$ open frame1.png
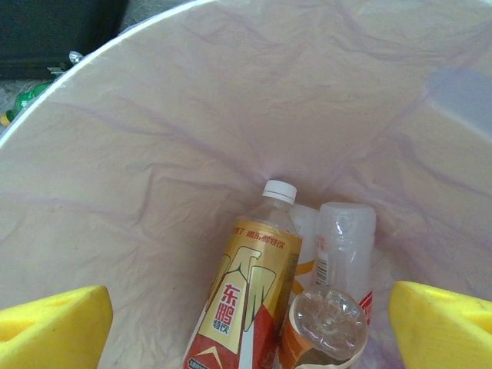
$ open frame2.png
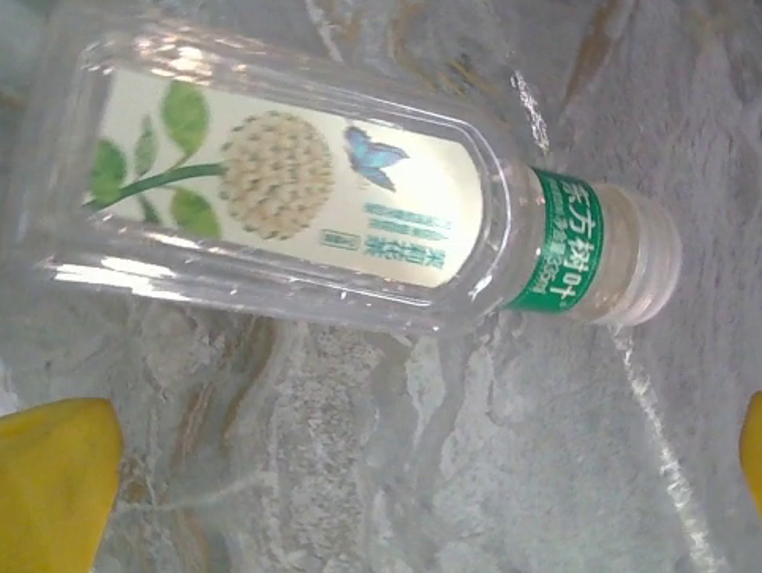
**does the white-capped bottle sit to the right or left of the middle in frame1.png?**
right

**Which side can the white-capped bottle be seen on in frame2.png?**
left

